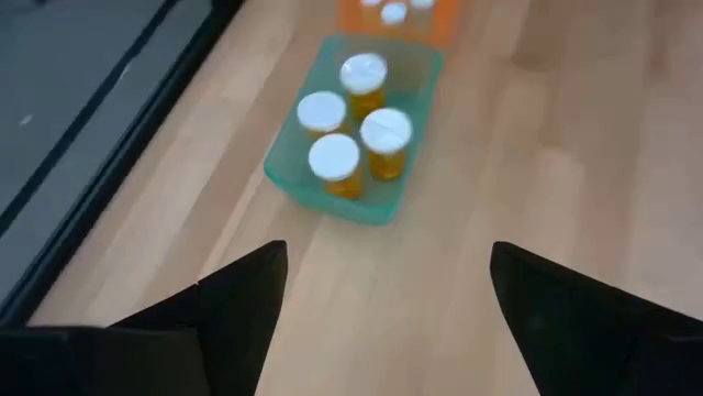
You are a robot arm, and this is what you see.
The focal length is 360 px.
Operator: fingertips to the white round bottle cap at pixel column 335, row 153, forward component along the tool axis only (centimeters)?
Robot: Around 21.5 centimetres to go.
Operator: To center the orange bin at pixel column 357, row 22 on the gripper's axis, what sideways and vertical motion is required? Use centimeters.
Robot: The gripper should go 0.8 centimetres left and 10.8 centimetres up.
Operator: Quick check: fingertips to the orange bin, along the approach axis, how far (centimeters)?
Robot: Approximately 34.0 centimetres.
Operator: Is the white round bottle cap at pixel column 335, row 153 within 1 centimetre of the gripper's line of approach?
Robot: No
